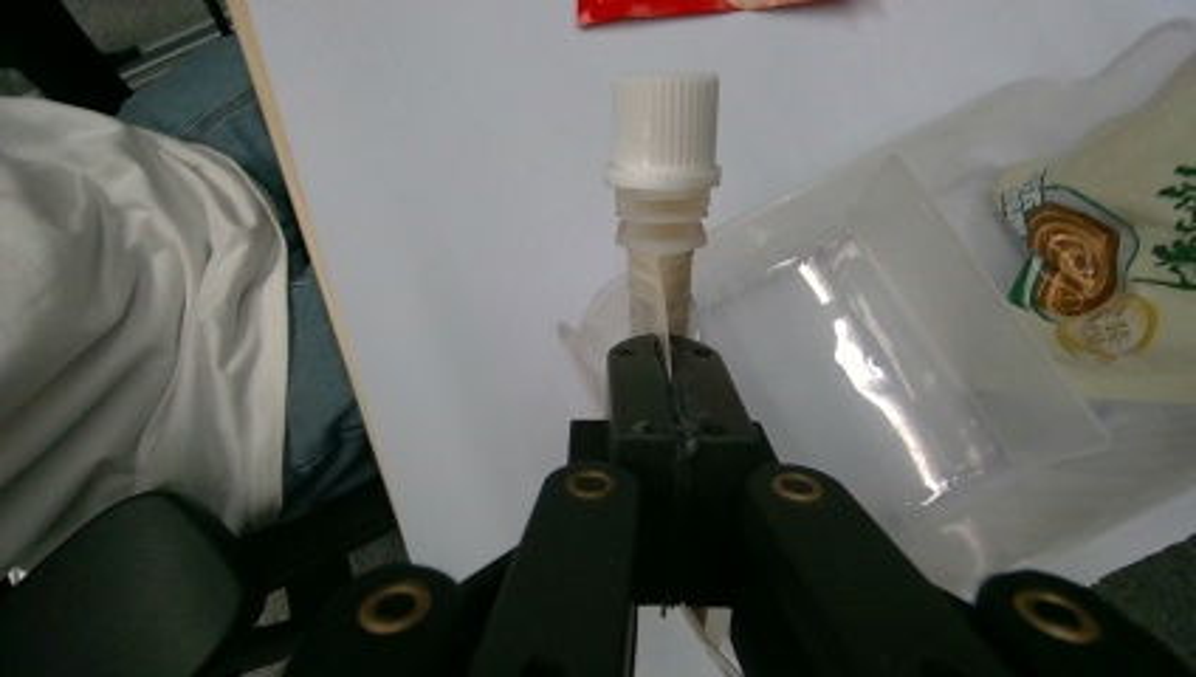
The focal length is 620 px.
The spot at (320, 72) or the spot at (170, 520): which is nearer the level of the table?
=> spot at (320, 72)
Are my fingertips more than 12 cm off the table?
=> yes
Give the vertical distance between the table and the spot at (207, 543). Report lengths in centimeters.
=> 2.2
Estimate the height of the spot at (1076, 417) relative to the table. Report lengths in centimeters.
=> 5.1
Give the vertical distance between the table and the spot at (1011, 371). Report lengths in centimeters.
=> 3.6
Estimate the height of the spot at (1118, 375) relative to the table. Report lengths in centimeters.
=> 5.1
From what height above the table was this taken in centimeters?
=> 27.9
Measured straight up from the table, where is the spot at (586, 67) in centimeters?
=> 0.0
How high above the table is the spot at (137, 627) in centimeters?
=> 2.6
